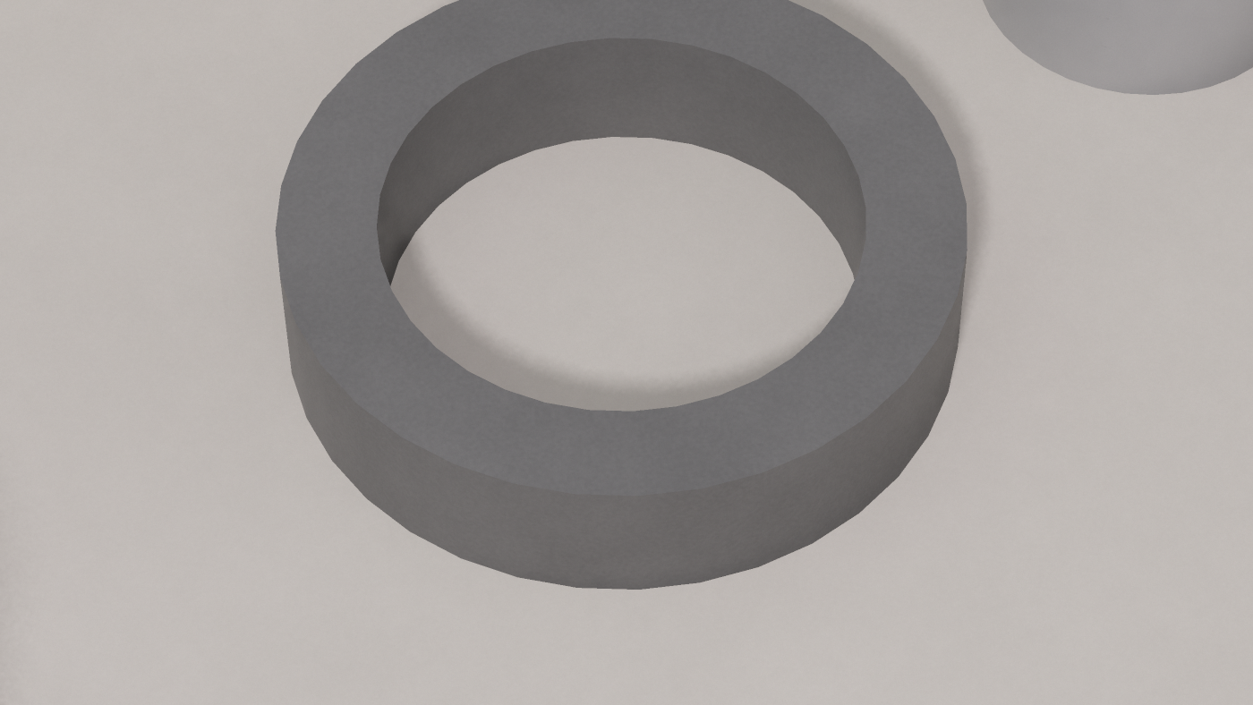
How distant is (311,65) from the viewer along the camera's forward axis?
2.150 ft

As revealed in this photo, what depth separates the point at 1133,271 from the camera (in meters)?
0.626

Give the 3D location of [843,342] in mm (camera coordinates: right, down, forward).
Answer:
(33, -2, 587)

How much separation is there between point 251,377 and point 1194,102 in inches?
6.48

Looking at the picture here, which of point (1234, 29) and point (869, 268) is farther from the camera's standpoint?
point (1234, 29)

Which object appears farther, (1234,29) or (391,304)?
(1234,29)

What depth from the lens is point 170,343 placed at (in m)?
0.618

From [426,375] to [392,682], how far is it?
0.152ft

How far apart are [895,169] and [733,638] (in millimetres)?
80

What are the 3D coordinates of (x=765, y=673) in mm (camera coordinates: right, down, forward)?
(21, 48, 579)

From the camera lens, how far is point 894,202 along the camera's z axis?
604mm

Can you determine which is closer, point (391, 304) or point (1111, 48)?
point (391, 304)

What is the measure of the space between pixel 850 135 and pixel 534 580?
8.8 cm

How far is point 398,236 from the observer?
2.050ft

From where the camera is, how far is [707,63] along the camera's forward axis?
2.056 feet

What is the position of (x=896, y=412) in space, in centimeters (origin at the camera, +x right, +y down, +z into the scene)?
(4.1, 0.9, 58.6)

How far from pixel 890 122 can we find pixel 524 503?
0.091 meters

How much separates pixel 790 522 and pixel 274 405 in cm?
8.6

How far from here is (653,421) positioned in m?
0.578

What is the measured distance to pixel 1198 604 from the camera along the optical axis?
1.922 ft

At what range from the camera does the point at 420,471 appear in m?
0.580
